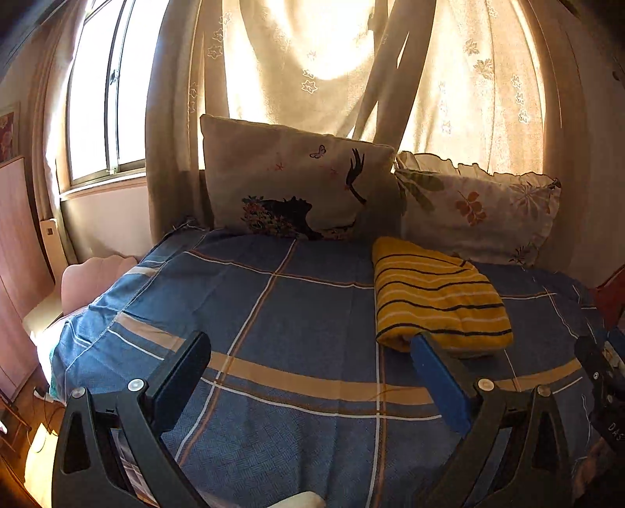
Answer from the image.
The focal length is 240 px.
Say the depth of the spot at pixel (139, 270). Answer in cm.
The camera is 39.7 cm from the spot at pixel (139, 270).
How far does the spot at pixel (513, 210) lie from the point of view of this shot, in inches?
It's about 15.5 in away.
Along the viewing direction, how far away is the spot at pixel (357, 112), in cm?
Somewhere near 42.3 cm.
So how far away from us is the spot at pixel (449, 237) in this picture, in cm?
Looks like 47.9 cm.
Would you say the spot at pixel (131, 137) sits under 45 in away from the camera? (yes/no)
Yes
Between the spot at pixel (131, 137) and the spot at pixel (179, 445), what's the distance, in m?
It comes to 1.051 m.
